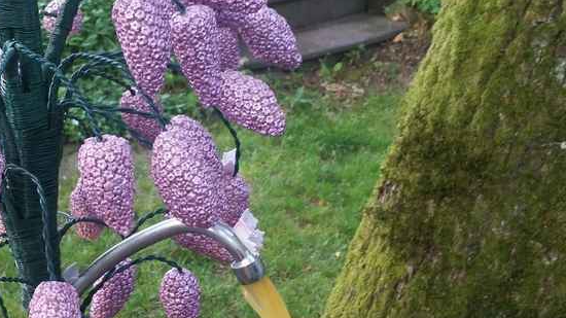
### Tell me how far into the scene the metal faucet sits, measured from the camera.
Looks like 1.55 m.

### Tell me how far into the scene the green wire trunk seen at x=41, y=168 sits, measured from the camera.
Looks like 1.55 m.

### Tell me how far into the scene the surface at x=326, y=221 sits, measured from the camera.
Looks like 3.17 m.

### Tell me how far into the scene the surface at x=364, y=5 sits, measured from the camera.
Looks like 4.48 m.

